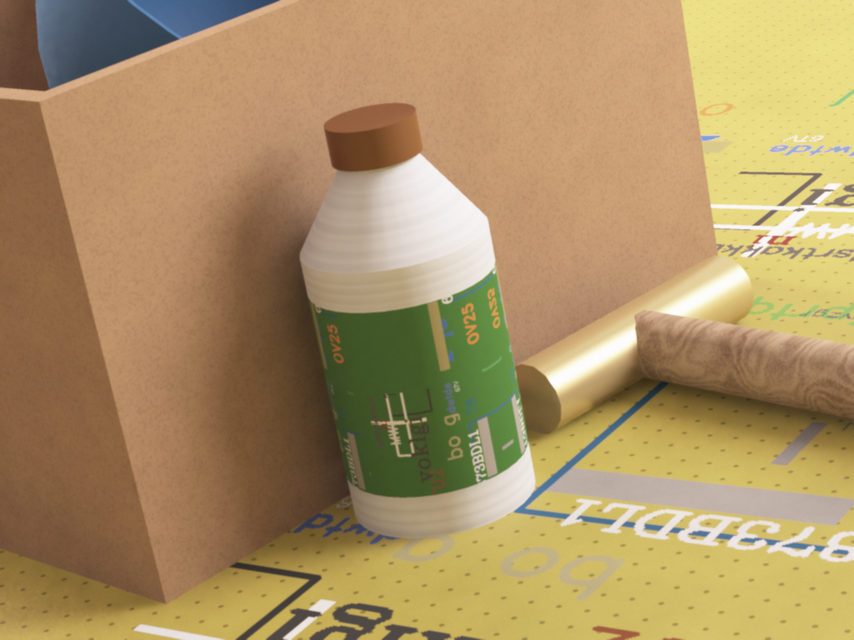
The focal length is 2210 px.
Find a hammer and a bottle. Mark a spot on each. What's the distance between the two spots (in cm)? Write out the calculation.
Hammer: at (686, 353), depth: about 78.0 cm
Bottle: at (413, 336), depth: about 69.7 cm
Offset in the image plane: about 9.6 cm
Depth offset = 78.0 - 69.7 = 8.3 cm
Total distance = sqrt(offset in the image plane^2 + depth offset^2) = sqrt(9.6^2 + 8.3^2) = 12.7 cm
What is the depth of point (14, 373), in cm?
72.3
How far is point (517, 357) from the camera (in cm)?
81.9
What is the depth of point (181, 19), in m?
0.928
